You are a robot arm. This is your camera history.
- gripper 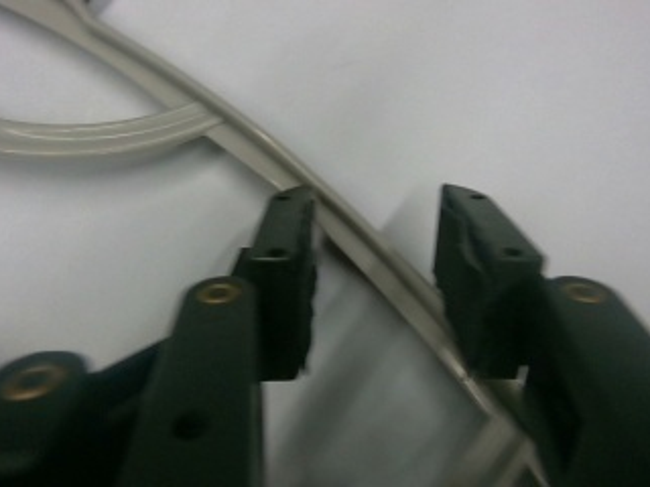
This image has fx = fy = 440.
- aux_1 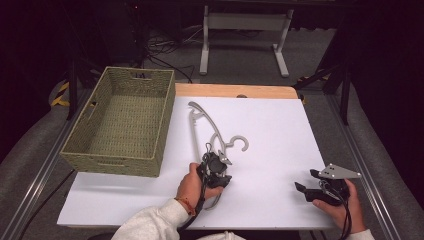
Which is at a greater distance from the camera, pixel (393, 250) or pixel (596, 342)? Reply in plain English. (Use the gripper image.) Pixel (393, 250) sits farther back.
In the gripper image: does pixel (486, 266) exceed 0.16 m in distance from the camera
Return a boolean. false
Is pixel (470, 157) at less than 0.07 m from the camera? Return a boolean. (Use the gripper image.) false
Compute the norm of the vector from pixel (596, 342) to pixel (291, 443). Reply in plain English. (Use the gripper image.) ~0.084 m
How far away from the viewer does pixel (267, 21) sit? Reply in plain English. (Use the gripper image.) 0.143 m.
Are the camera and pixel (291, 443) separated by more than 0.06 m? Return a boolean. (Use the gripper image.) true
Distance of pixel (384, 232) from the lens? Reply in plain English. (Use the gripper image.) Depth: 0.128 m.
